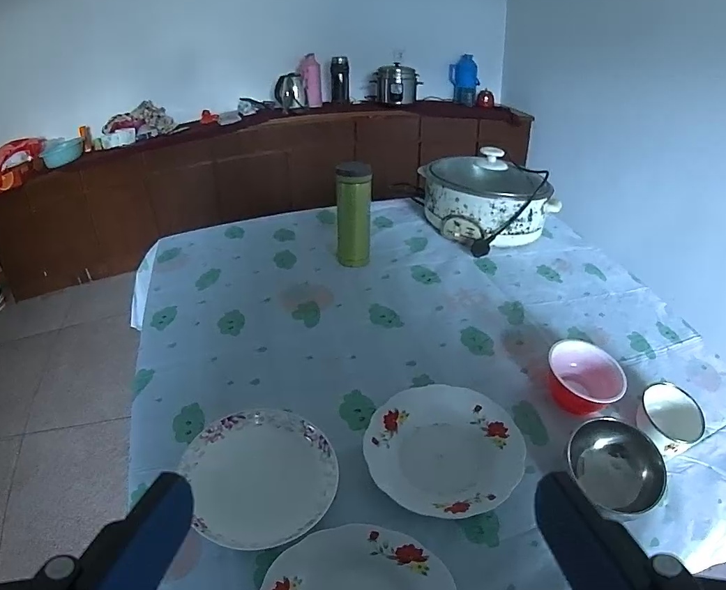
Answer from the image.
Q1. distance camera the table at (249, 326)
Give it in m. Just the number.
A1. 0.64

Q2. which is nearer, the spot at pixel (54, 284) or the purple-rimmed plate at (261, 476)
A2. purple-rimmed plate at (261, 476)

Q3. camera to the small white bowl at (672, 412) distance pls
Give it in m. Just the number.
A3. 0.46

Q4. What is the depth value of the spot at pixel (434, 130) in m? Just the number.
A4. 2.44

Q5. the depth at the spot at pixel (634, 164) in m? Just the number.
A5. 1.78

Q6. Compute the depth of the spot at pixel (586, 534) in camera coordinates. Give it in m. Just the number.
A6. 0.07

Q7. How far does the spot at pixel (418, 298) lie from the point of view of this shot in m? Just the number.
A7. 0.70

